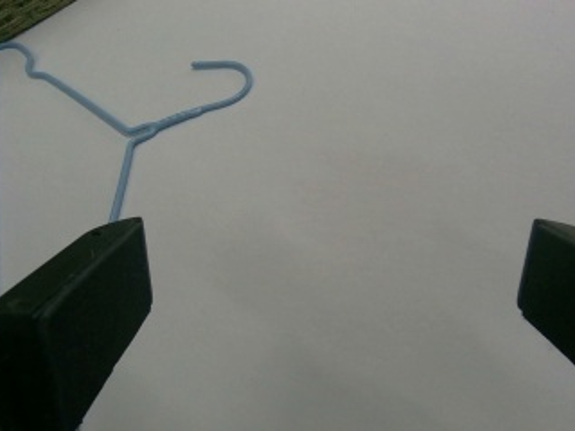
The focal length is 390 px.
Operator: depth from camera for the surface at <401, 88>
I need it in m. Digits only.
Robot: 0.268
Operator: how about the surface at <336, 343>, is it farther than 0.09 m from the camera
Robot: Yes
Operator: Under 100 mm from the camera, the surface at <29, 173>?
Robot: No
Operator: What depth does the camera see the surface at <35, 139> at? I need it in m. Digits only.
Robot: 0.295
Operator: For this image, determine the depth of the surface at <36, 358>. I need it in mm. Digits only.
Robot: 58
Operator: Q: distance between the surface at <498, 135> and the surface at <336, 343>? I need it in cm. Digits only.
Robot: 16.1
